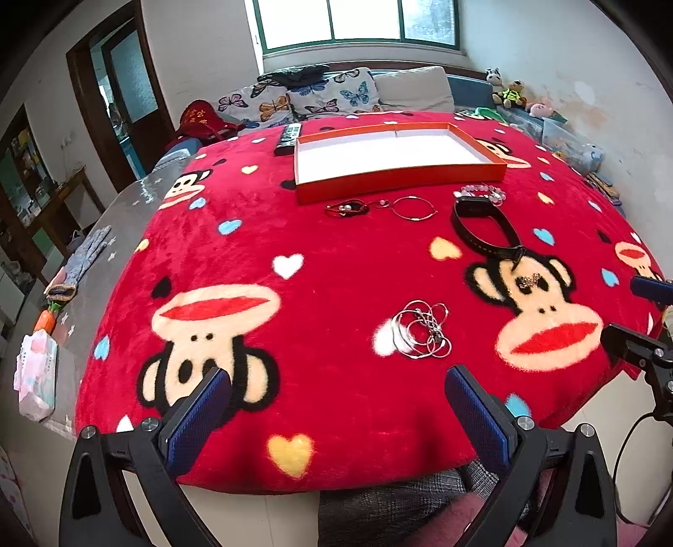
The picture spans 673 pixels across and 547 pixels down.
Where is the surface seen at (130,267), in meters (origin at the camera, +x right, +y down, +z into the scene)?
(-0.285, -0.035, 0.272)

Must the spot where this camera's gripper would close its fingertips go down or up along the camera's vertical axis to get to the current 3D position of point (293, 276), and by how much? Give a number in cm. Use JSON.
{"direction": "up", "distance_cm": 4.9}

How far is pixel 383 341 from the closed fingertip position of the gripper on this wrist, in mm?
62

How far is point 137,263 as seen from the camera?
0.906 ft

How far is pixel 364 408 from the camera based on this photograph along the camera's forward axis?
155 millimetres

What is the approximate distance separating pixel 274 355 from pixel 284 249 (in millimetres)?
113

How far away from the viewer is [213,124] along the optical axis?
4.092 ft

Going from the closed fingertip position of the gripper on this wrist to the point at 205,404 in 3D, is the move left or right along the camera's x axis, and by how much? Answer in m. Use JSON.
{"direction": "left", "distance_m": 0.052}

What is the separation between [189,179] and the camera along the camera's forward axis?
423 mm

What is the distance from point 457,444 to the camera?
13.2cm

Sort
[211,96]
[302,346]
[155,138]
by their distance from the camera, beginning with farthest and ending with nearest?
[155,138]
[211,96]
[302,346]

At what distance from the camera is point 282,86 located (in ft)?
4.333

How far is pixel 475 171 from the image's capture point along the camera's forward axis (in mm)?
289

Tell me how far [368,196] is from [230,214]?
180mm

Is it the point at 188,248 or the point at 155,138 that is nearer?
the point at 188,248

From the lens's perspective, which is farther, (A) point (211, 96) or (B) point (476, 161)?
(A) point (211, 96)

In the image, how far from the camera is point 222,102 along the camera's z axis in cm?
127.6

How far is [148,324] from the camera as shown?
0.702 ft

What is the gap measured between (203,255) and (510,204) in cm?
38.8

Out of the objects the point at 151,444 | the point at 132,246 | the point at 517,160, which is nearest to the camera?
the point at 151,444

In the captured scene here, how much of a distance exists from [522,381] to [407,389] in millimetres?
90

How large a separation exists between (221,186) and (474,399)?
1.421ft

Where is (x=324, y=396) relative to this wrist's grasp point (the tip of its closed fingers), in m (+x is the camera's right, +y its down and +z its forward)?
(-0.008, 0.035, 0.032)

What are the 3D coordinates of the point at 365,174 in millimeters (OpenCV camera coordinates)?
(34, -140, 284)

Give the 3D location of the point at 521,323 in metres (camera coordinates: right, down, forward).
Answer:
(0.153, 0.026, 0.174)

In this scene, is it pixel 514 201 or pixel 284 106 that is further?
pixel 284 106

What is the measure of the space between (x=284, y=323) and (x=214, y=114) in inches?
69.18
